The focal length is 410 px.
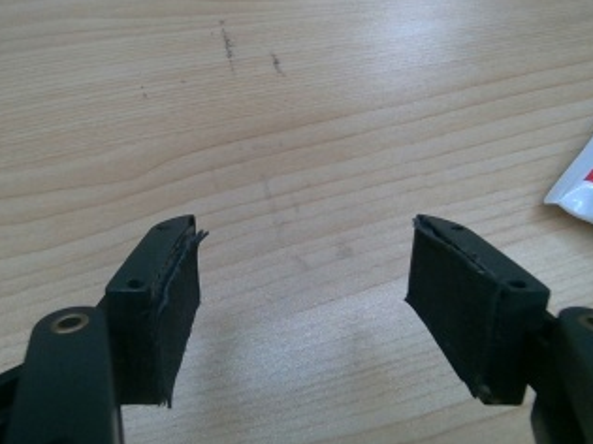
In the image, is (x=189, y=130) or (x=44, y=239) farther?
(x=189, y=130)

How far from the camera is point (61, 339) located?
0.195 ft

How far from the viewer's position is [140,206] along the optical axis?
15.1 cm

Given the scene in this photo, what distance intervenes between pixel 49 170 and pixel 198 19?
0.109 meters

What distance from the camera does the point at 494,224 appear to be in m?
0.156

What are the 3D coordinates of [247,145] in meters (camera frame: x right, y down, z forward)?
(-0.021, -0.032, 0.168)

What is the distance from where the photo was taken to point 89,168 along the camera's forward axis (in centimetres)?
15.8

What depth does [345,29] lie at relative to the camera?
208 mm

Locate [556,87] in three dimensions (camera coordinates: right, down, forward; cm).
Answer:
(11.6, -6.1, 19.3)

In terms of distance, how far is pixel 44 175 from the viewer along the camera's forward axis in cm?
15.6

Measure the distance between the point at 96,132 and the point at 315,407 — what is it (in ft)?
0.454

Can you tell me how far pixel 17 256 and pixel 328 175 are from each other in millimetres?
120

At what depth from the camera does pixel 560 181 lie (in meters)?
0.161

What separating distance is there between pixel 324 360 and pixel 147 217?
8.2 cm

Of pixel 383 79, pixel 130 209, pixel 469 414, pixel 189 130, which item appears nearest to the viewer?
pixel 469 414

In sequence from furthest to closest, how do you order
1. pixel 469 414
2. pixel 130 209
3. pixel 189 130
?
1. pixel 189 130
2. pixel 130 209
3. pixel 469 414

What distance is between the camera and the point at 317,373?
126mm

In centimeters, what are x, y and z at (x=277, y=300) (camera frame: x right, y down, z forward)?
(-0.7, 2.6, 13.7)

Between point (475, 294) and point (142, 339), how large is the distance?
0.200 feet

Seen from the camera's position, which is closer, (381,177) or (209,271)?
(209,271)

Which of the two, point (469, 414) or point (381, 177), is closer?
point (469, 414)

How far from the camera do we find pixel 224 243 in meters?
0.146

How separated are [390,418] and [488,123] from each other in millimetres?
128
